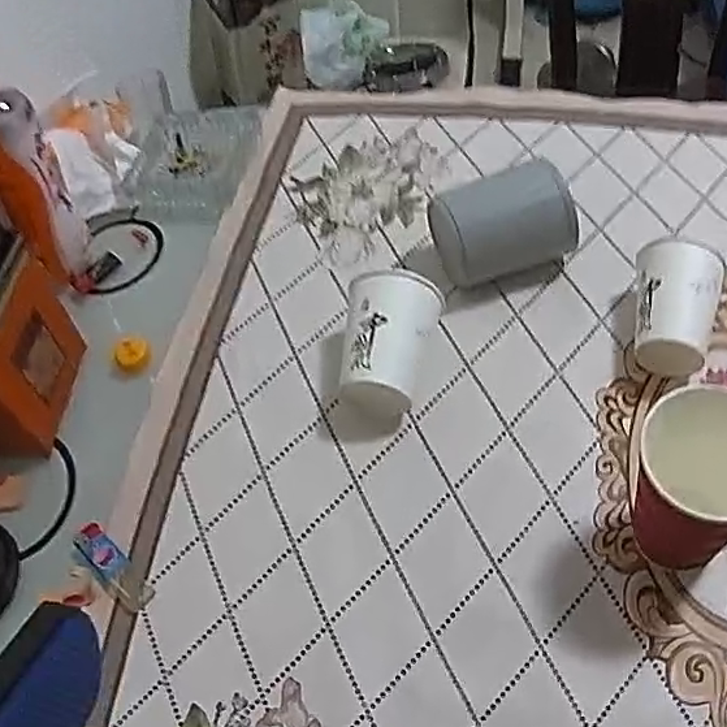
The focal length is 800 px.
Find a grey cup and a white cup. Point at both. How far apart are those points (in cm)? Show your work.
Grey cup: at (503, 223), depth: about 61.4 cm
White cup: at (396, 306), depth: about 57.7 cm
Offset across the image: about 10.8 cm
Depth offset = 61.4 - 57.7 = 3.7 cm
Straight-line distance = sqrt(offset across the image^2 + depth offset^2) = sqrt(10.8^2 + 3.7^2) = 11.4 cm
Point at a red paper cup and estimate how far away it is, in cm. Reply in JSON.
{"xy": [713, 464], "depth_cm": 43.4}
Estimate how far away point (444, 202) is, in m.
0.62
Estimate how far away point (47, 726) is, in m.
0.09
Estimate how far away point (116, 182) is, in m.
0.77
